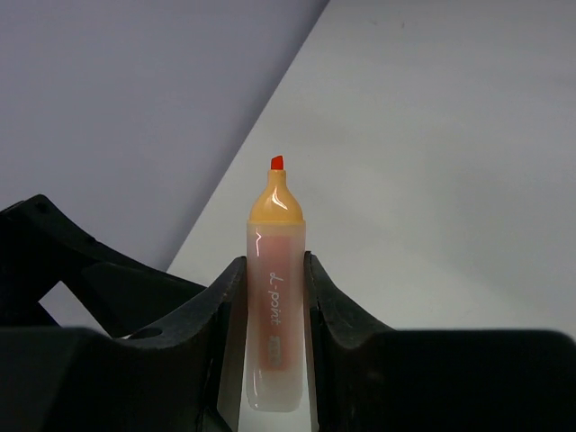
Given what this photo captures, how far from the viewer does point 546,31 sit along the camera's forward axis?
33.0 cm

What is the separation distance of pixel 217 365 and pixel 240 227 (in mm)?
442

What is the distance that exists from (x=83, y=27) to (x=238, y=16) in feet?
0.710

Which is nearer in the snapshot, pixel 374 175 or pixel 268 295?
pixel 268 295

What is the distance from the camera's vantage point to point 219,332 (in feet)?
0.271

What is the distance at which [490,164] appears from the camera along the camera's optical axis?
1.050 feet

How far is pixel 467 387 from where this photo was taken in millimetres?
31

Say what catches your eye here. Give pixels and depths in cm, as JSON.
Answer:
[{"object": "pen", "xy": [274, 270], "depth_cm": 14.3}]

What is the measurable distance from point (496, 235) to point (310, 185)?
0.226m

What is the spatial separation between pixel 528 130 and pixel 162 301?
32.8 centimetres

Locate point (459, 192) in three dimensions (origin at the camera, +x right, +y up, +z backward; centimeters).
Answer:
(15.8, 2.5, -32.9)

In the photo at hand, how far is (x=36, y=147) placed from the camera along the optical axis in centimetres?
45.5

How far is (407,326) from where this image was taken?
317 millimetres

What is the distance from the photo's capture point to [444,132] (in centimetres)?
36.1

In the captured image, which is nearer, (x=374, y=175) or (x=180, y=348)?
(x=180, y=348)

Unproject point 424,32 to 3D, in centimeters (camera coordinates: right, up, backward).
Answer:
(16.3, 22.4, -42.6)

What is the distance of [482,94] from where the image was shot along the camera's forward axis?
1.144 feet
